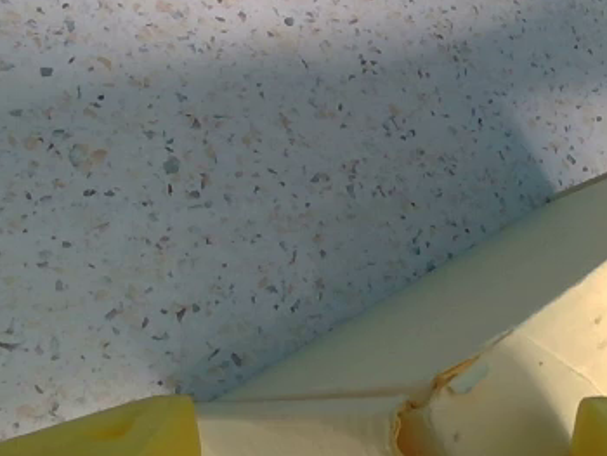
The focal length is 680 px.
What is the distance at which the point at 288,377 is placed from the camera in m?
0.148

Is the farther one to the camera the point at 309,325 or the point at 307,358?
the point at 309,325

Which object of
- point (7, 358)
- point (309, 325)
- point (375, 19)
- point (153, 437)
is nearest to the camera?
point (153, 437)

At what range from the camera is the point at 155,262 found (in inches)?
7.04

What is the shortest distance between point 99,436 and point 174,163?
4.46 inches

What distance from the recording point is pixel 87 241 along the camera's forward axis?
0.173 metres

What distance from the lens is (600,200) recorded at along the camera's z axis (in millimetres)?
172

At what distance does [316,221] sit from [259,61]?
0.169 ft

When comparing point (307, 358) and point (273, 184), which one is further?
point (273, 184)

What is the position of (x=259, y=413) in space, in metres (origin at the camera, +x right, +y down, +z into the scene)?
(-0.008, 0.033, 0.125)

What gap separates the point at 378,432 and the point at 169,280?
102 millimetres

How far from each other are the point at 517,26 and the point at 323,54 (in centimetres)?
9.2

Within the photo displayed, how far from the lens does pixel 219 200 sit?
7.47 inches

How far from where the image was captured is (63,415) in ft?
0.534

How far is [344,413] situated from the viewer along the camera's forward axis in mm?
98

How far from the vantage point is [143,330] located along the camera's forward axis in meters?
0.174

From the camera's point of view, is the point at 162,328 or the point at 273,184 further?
the point at 273,184

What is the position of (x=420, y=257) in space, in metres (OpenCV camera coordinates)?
(0.037, 0.009, 0.213)

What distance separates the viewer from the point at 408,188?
21.7 cm

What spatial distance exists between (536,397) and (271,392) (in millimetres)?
61

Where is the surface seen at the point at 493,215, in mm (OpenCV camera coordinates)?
(66, -4, 230)

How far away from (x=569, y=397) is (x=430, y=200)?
0.422ft

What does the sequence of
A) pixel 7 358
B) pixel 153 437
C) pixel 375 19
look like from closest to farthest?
1. pixel 153 437
2. pixel 7 358
3. pixel 375 19
